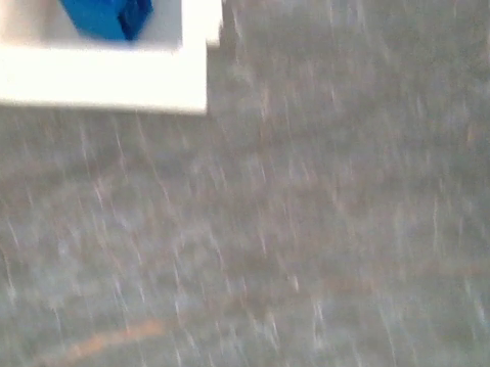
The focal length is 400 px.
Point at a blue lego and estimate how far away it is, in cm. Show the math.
Pixel: (106, 19)
Endpoints: (72, 20), (145, 20)
Apparent size = 145 - 72 = 73 px
Actual size: about 4.3 cm
Depth = focal length * actual size / apparent size = 400 * 4.3 / 73 = 23.6 cm
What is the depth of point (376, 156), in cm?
21.2
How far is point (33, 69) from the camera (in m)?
0.203
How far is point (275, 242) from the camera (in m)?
0.213
